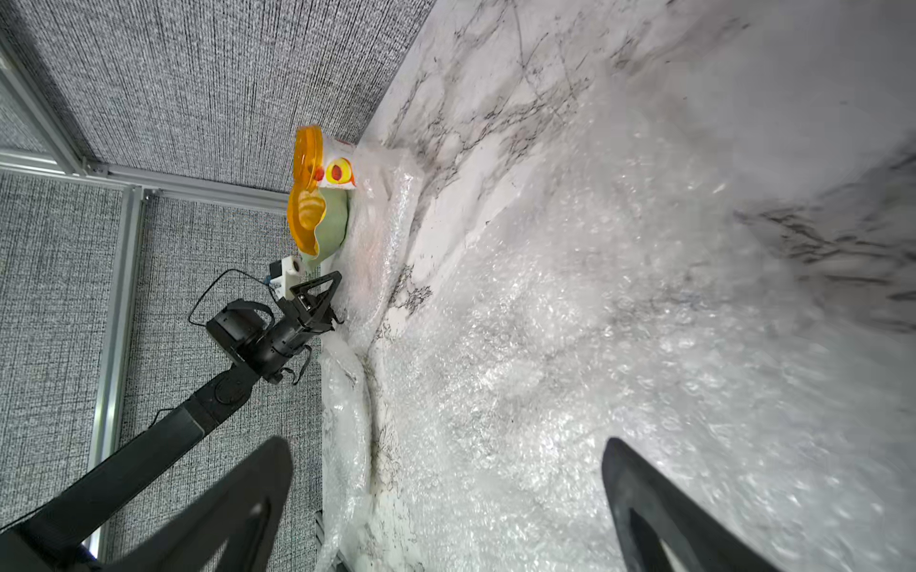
Prompt: 60 millimetres forward along the gripper axis — would that still leave it short of the bubble wrap at (615, 316)?
Response: yes

Prompt: Tell me whether the bubble wrap at (615, 316) sits left of the fingers.
Response: no

